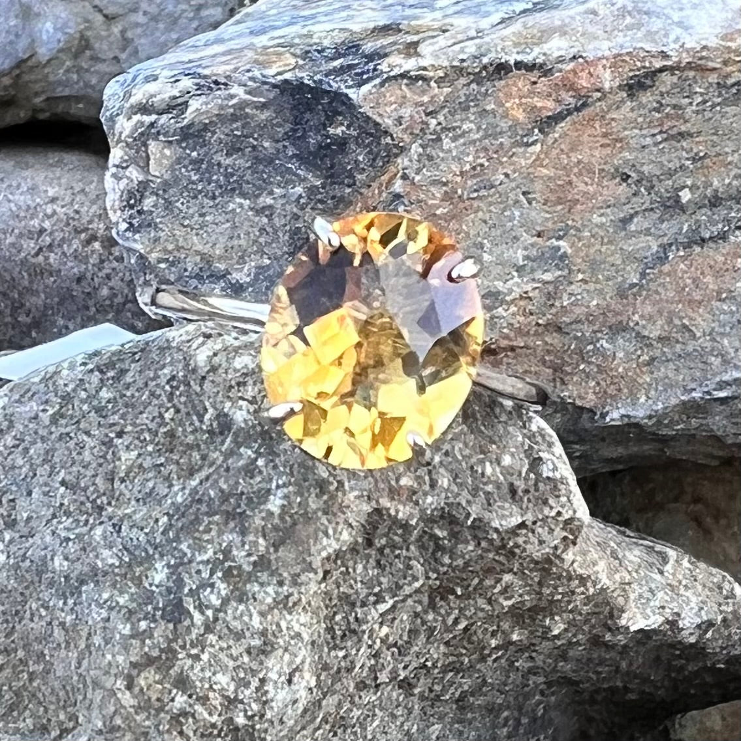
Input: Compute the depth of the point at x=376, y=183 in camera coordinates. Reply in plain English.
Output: The depth of the point at x=376, y=183 is 8.8cm.
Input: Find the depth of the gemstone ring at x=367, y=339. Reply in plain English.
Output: In this image, the depth of the gemstone ring at x=367, y=339 is roughly 7.2cm.
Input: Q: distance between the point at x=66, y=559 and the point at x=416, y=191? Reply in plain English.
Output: The distance separating the point at x=66, y=559 and the point at x=416, y=191 is roughly 3.0cm.
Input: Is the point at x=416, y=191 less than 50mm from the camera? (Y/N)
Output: N.
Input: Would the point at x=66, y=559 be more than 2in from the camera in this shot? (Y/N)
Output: Y.
